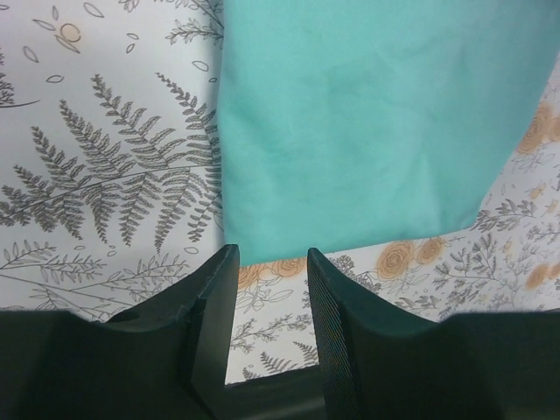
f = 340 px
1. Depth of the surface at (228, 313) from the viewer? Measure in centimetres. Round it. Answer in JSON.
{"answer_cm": 12}
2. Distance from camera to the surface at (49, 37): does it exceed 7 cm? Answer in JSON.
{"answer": true}
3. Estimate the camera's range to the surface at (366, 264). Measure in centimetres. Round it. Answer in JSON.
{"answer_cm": 29}
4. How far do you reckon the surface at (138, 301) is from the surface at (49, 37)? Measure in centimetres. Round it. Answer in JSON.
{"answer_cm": 15}
